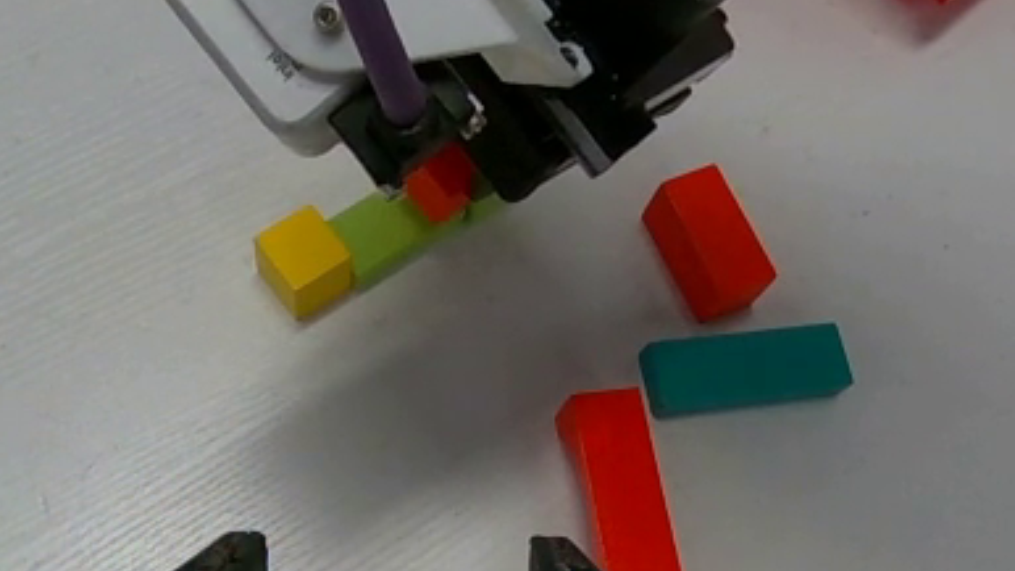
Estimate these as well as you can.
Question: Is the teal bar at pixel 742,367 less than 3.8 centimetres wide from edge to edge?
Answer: Yep

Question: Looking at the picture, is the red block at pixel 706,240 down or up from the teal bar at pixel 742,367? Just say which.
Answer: Up

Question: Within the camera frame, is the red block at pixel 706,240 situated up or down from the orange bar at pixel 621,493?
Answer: Up

